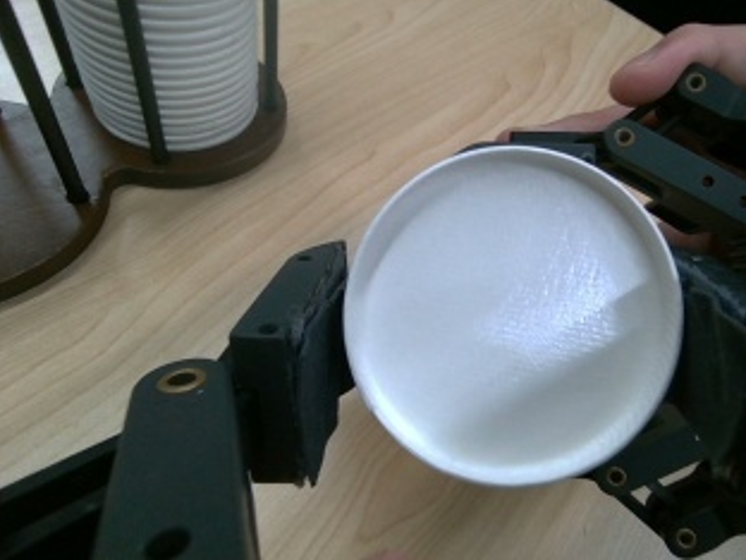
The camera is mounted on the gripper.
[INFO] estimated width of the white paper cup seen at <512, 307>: 0.055 m.
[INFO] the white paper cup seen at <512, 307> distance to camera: 0.087 m.
